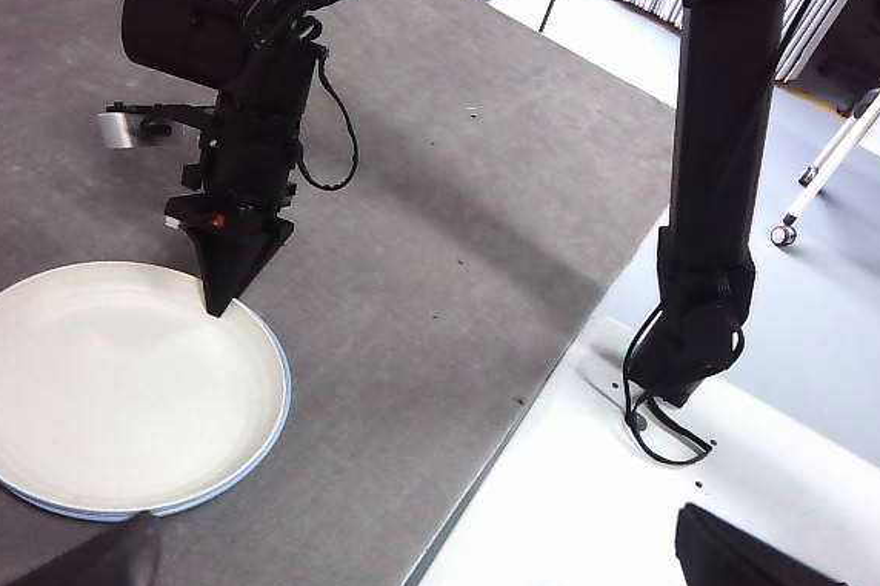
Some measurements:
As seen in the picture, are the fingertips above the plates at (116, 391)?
No.
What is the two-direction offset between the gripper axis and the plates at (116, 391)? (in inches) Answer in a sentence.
The alignment correction needed for the plates at (116, 391) in the gripper's own frame is 8.3 inches left and 4.7 inches down.
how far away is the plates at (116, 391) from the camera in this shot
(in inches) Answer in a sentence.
The camera is 19.1 inches from the plates at (116, 391).
